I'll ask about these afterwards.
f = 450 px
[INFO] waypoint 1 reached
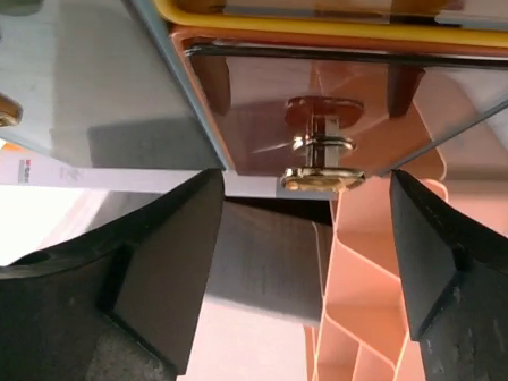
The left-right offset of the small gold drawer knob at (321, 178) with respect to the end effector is 0.2 inches right.
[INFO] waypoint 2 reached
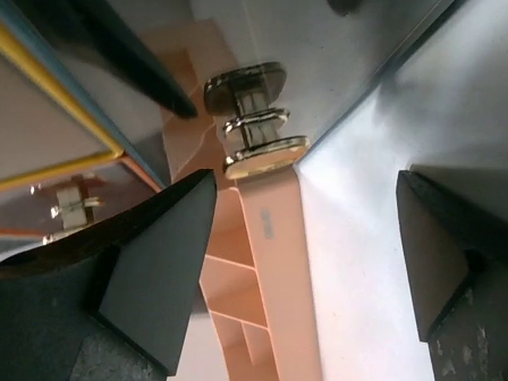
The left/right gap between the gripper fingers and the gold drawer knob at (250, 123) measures 0.6 inches left.
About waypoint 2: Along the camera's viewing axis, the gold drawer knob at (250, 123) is 5.2 inches out.
